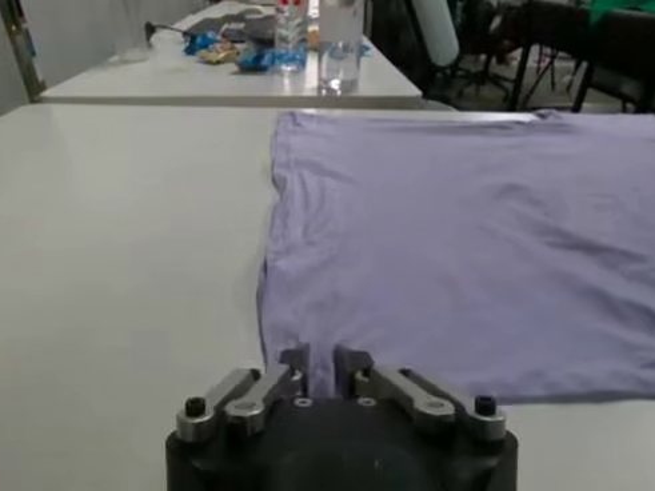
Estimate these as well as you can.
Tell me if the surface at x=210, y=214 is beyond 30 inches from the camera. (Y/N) N
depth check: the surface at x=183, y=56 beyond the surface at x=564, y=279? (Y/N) Y
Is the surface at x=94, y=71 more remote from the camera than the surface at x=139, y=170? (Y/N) Y
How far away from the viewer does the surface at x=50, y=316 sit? 9.7 inches
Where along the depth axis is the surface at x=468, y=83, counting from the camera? 149.9 inches
